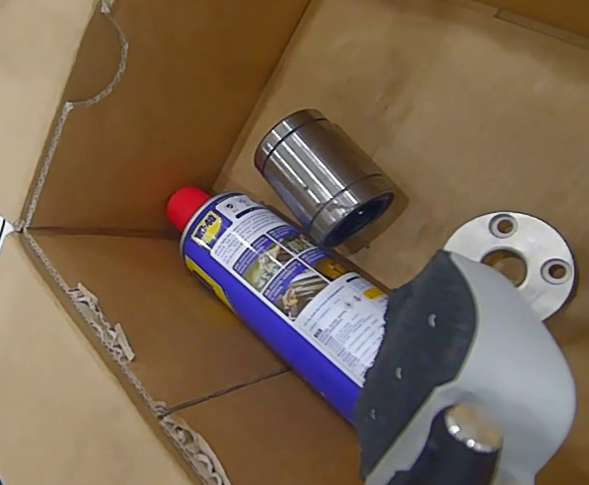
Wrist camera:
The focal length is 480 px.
> How far would I have to move to get from the blue spray can @ (287, 290) to the surface at (254, 219) in a straight line? In inches, please. A rough figure will do.
about 2 inches
> depth of the round metal flange @ (515, 263)
In inches, please. A rough figure will do.
about 10 inches
> Checking: how far is the blue spray can @ (287, 290) from my camera right now? In inches, please. A rough figure will do.
about 10 inches
> What's the distance to the surface at (408, 219) from the camera position? In inches, please. A rough figure will do.
about 12 inches
> Estimate the real-world distance between the surface at (537, 366) and the round metal flange @ (515, 263). In inches, please. A rough figure will do.
about 7 inches
> What is the true 3D distance from the short metal cylinder @ (327, 179) to the surface at (72, 138)? In inches, please. A rough figure will do.
about 6 inches
> So which is further, the surface at (148, 371) or the short metal cylinder @ (327, 179)?
the short metal cylinder @ (327, 179)
